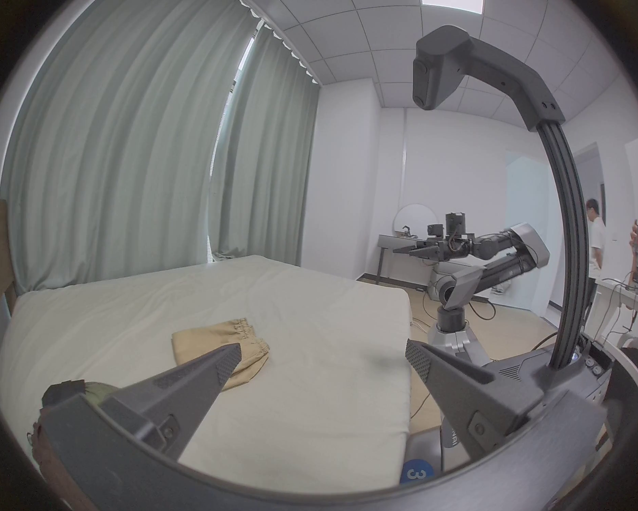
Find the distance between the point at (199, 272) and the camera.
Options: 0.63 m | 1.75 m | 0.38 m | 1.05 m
1.05 m
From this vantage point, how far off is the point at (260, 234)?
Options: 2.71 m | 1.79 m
1.79 m
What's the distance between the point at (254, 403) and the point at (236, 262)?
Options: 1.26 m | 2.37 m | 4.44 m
1.26 m
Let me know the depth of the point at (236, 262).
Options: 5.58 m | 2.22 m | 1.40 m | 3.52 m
1.40 m
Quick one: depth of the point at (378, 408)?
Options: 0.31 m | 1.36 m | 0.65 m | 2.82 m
0.31 m
